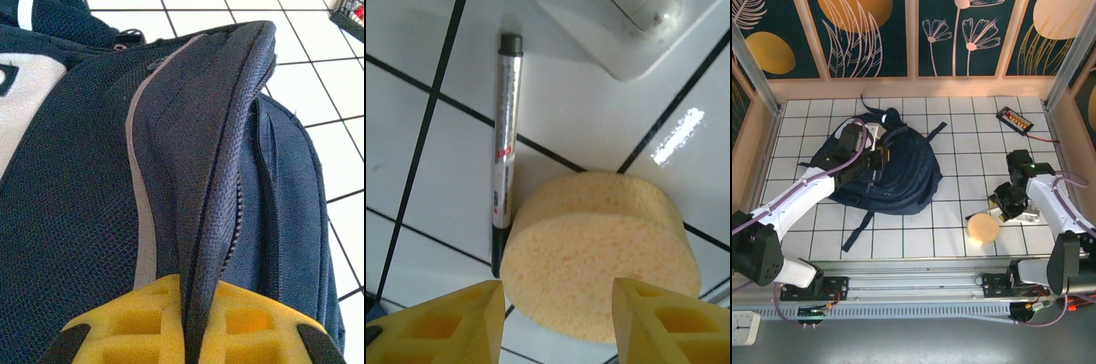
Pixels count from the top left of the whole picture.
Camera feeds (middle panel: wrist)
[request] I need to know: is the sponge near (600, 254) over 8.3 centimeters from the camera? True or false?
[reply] true
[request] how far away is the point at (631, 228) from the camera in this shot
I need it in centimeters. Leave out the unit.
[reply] 13.1
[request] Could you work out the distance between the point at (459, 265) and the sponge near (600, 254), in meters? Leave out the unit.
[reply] 0.117
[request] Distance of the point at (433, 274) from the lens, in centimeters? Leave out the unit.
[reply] 22.5
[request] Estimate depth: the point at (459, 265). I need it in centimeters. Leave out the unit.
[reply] 21.5
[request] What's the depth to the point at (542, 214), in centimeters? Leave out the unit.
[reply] 14.1
